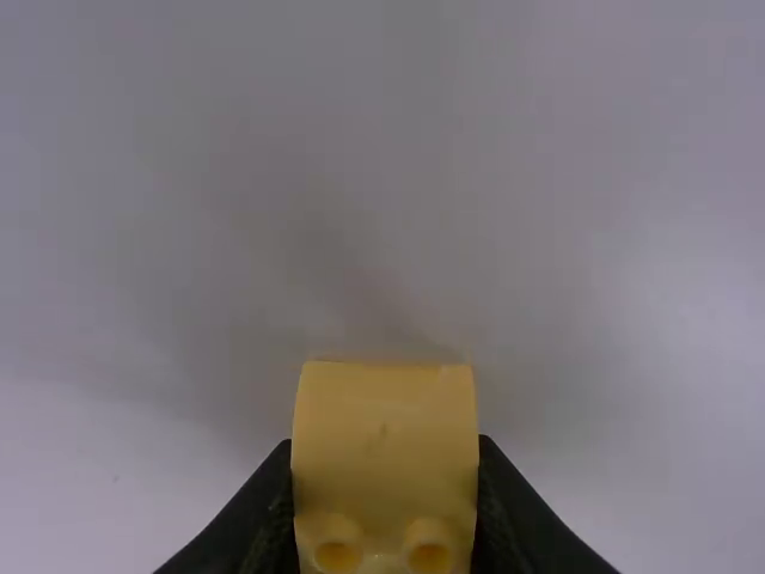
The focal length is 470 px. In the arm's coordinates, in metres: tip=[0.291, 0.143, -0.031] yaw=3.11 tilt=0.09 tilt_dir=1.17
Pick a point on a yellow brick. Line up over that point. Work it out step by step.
Yellow brick: at (385, 419)
Spot straight below the gripper: (387, 464)
Error right in the picture ~ -0.001 m
Error up in the picture ~ 0.019 m
Picture right, in the arm's axes = (cos(yaw), sin(yaw)) = (cos(3.11), sin(3.11)) = (-1.000, 0.032)
Picture up, in the arm's axes = (-sin(yaw), cos(yaw)) = (-0.032, -1.000)
Move = error right * picture right + error up * picture up = -0.001 * (-1.000, 0.032) + 0.019 * (-0.032, -1.000) = (0.000, -0.019) m
Target = tip + move = (0.291, 0.143) + (0.000, -0.019) = (0.291, 0.124) m
Length of the move = sqrt(0.000**2 + (-0.019)**2) = 0.019 m
Lined up before the move (within 0.02 m)? 0.019 < 0.02, so yes
